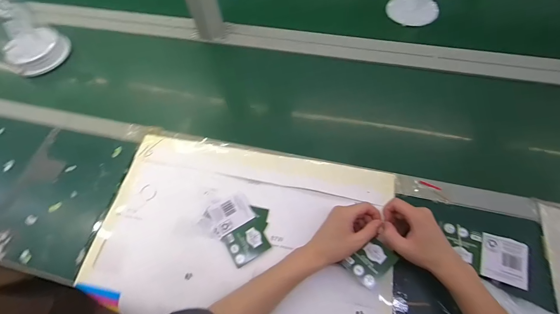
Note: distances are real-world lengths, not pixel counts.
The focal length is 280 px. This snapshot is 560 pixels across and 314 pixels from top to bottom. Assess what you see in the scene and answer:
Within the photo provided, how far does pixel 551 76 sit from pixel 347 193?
0.604m

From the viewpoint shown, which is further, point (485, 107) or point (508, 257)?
point (485, 107)

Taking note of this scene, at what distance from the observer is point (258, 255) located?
49.4cm

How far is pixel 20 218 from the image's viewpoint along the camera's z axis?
565 millimetres

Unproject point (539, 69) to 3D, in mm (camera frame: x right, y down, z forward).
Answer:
(638, -217, 683)

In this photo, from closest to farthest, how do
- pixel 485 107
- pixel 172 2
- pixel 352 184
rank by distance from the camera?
pixel 352 184 < pixel 485 107 < pixel 172 2

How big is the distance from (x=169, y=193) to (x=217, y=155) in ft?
0.407

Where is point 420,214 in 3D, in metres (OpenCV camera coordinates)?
(0.218, 0.089, 0.431)

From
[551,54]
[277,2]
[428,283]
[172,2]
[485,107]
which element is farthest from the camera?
[172,2]

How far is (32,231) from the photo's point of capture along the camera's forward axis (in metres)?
0.556

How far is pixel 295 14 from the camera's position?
40.45 inches

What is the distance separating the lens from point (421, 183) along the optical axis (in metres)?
0.541

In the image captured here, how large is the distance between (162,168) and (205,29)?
40.1cm

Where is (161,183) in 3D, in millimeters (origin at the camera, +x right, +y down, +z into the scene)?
(-246, 55, 577)

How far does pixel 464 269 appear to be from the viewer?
0.407 meters

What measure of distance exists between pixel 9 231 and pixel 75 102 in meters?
0.496

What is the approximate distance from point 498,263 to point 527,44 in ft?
2.468

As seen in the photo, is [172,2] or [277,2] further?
[172,2]

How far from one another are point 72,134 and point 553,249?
97.4 cm

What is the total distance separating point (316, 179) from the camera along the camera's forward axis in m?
0.565

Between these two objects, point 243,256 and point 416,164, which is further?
point 416,164

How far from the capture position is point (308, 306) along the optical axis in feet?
1.465

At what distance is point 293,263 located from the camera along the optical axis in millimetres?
463
